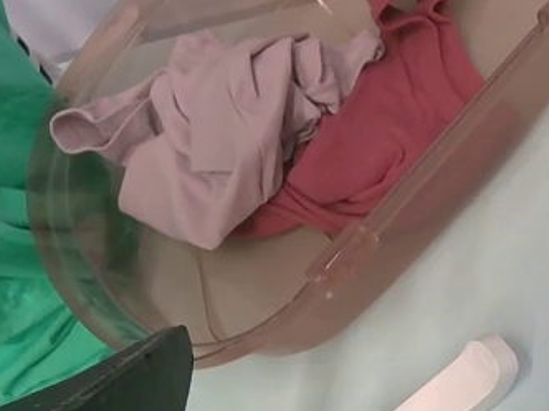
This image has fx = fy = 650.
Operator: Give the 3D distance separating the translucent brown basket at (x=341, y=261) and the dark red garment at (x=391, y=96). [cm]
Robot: Approximately 19.3cm
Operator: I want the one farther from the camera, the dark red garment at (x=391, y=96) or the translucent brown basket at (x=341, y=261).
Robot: The dark red garment
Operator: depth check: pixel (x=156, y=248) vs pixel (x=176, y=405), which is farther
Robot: Pixel (x=156, y=248)
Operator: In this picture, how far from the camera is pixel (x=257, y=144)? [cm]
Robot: Approximately 43.7cm
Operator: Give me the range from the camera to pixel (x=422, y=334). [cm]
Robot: Approximately 39.0cm
